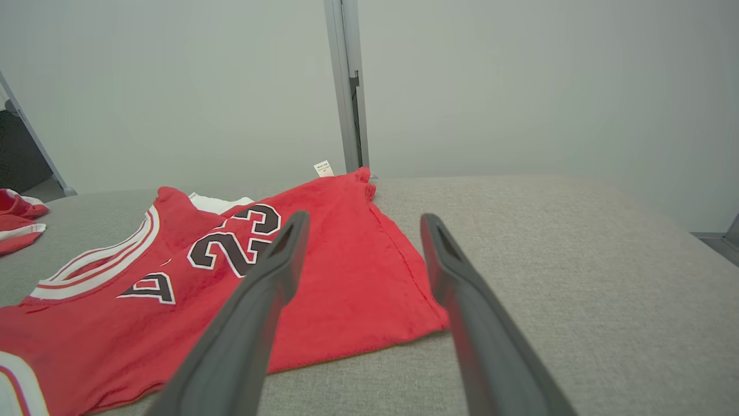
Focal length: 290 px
> I want the one farther from the camera, the point at (x=298, y=101) or the point at (x=477, y=224). Use a full sentence.
Of the point at (x=298, y=101) and the point at (x=477, y=224), the one sitting further away is the point at (x=298, y=101).
> Which is nearer in depth, the point at (x=432, y=354) or the point at (x=635, y=46)? Use a full sentence.
Between the point at (x=432, y=354) and the point at (x=635, y=46), the one more in the foreground is the point at (x=432, y=354).
> How far from the camera would you say the point at (x=364, y=46) is? Report lengths in cm. Use a full sentence.
The distance from the camera to the point at (x=364, y=46) is 60.6 centimetres.
> Depth to the point at (x=329, y=314), please. Report lengths in cm. Use a full sentence.
Relative to the camera, the point at (x=329, y=314) sits at a depth of 21.8 centimetres.
> Tell me how far into the scene the point at (x=254, y=136) sits, measured from the camera. Report lengths in cm. Use a full sentence.
The estimated depth of the point at (x=254, y=136) from the camera is 73.8 centimetres.
